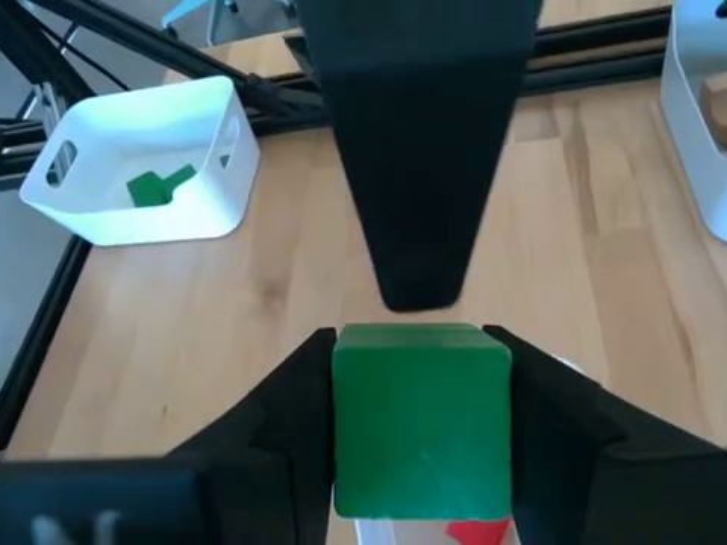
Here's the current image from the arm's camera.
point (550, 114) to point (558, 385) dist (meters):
0.429
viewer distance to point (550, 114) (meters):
0.447
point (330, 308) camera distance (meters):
0.399
